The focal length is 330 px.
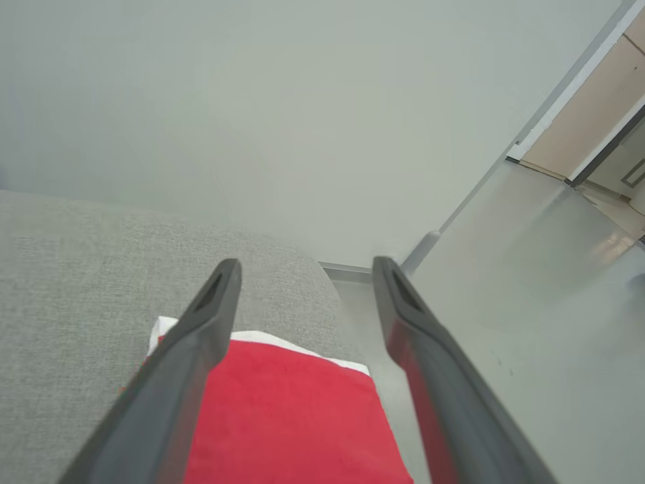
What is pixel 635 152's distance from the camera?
322.2 centimetres

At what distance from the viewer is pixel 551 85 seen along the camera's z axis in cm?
63.8

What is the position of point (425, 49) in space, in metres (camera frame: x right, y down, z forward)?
(0.162, -0.303, 0.528)

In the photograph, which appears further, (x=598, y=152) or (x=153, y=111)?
(x=598, y=152)

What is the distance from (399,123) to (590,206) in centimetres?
330.2

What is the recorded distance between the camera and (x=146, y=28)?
0.404m

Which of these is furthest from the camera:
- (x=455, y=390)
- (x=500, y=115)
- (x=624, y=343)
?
(x=624, y=343)

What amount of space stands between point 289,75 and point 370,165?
23.7cm

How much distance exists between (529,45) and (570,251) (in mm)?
1741

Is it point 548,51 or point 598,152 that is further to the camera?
point 598,152

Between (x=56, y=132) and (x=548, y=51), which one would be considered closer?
(x=56, y=132)

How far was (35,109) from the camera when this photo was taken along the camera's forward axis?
422 millimetres

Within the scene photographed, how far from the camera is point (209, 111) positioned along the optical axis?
503 mm

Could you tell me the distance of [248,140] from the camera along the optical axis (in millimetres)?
558

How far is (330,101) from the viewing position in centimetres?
54.9

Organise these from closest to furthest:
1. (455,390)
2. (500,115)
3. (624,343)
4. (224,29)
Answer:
(455,390), (224,29), (500,115), (624,343)

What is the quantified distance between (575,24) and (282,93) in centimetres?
50.2

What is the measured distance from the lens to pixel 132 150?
0.508 meters

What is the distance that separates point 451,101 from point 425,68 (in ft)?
0.287

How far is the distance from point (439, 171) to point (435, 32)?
27.4 cm

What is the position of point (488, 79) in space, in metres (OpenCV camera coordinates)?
(0.288, -0.283, 0.592)

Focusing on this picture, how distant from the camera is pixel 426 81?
56.5 cm

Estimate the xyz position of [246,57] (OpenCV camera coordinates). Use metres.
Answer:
(-0.110, -0.268, 0.466)
